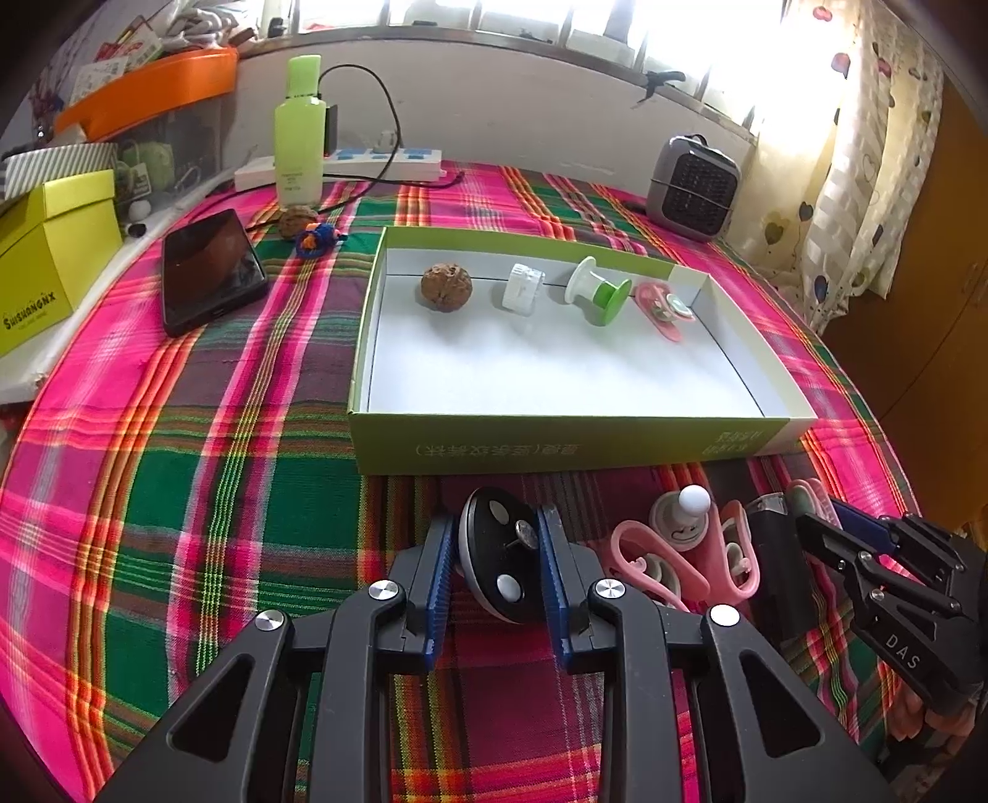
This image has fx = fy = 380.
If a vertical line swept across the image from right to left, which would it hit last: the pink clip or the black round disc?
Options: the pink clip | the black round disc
the black round disc
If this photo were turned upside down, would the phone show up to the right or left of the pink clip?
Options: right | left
right
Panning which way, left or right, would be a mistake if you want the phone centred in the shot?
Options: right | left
right
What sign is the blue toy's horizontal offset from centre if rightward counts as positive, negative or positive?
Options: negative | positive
negative
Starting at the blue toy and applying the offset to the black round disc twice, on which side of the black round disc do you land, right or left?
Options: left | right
right
